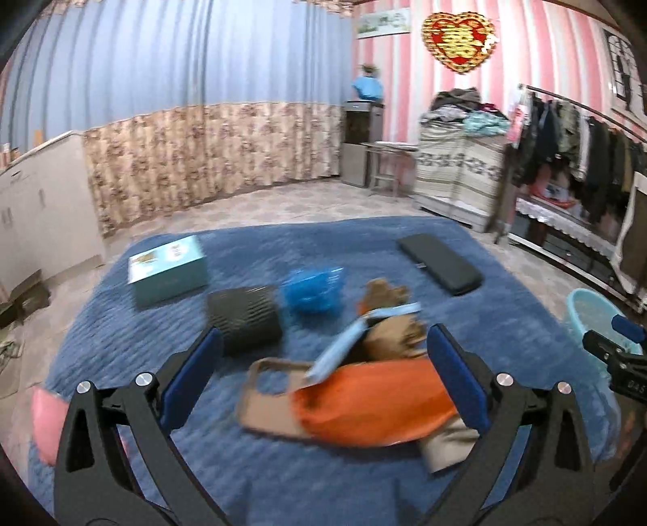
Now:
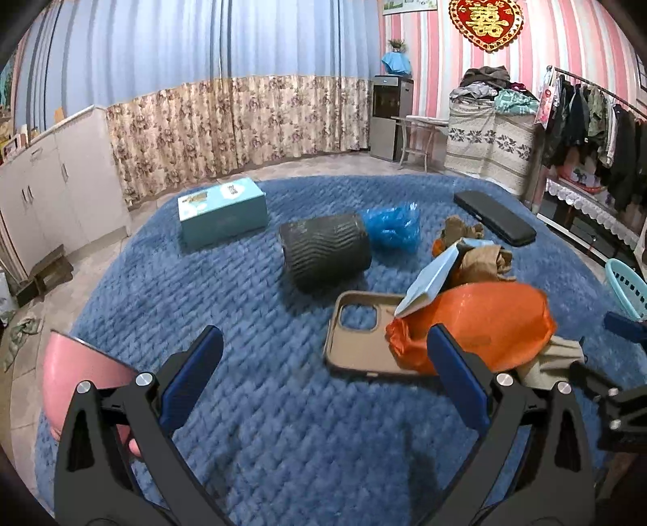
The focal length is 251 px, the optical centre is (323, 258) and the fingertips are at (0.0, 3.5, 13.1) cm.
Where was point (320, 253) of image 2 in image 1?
[237, 326]
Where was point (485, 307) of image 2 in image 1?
[379, 387]
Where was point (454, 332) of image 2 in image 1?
[345, 409]
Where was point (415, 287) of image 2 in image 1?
[317, 361]
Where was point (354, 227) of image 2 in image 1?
[267, 302]
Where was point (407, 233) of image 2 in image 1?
[324, 301]
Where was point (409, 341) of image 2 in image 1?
[305, 412]
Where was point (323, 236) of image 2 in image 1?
[240, 310]
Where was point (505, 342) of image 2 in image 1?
[397, 419]
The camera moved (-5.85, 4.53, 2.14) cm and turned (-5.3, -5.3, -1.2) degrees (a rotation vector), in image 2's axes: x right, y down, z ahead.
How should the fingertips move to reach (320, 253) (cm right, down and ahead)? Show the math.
Match in image 1: (237, 326)
Lens distortion: too large to triangulate
Estimated depth ≈ 20.5 cm
Right of the camera = (x − centre x) × depth ÷ focal length = (320 − 323) × 20.5 ÷ 251 = -0.2 cm
Down from the camera = (y − centre y) × depth ÷ focal length = (253 − 258) × 20.5 ÷ 251 = -0.4 cm
From the fingertips = (right, down, depth) − fingertips = (-0.2, -0.4, 20.5) − (0.0, 3.5, 13.1) = (-0.2, -3.9, 7.4) cm
Between the fingers? no
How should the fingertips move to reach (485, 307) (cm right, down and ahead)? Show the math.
Match in image 1: (379, 387)
Lens distortion: too large to triangulate
Estimated depth ≈ 14.8 cm
Right of the camera ≈ 11.5 cm
Down from the camera ≈ 3.5 cm
From the fingertips = (right, down, depth) − fingertips = (11.5, 3.5, 14.8) − (0.0, 3.5, 13.1) = (11.5, 0.0, 1.7) cm
Between the fingers? no
